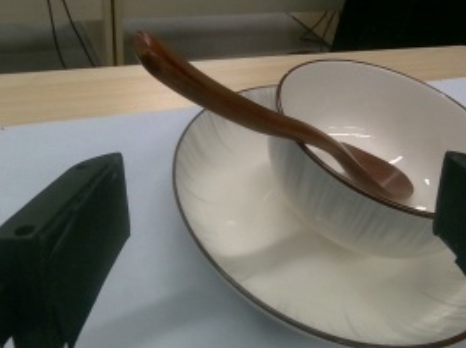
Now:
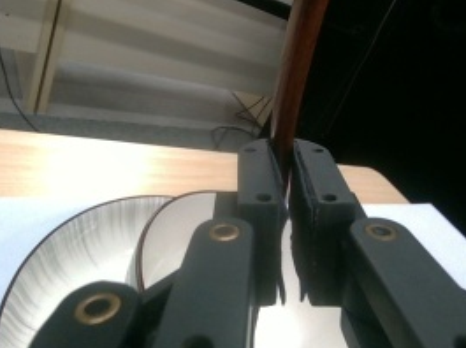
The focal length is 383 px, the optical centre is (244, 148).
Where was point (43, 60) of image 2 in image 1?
[110, 24]
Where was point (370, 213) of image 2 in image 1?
out of view
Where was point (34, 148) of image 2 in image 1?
[143, 77]
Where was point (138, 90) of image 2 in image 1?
[200, 35]
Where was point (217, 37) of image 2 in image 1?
out of view
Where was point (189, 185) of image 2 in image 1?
hidden
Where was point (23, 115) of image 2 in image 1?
hidden
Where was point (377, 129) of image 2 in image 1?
[460, 15]
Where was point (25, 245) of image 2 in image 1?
[167, 145]
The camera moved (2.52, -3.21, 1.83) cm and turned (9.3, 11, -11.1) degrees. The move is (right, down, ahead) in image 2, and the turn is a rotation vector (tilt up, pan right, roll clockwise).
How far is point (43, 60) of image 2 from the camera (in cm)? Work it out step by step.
In image 1: (110, 24)
Lens distortion: small
With the camera's turn undone = (110, 24) rotated by (-9.3, -11, 11.1) degrees = (52, 51)
Parallax in x = 52 - 43 = 9 px, too small to triangulate
Estimated depth ≈ 128.1 cm
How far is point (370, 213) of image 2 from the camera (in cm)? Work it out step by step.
In image 1: out of view, so can't triangulate
Estimated depth ≈ 43.3 cm
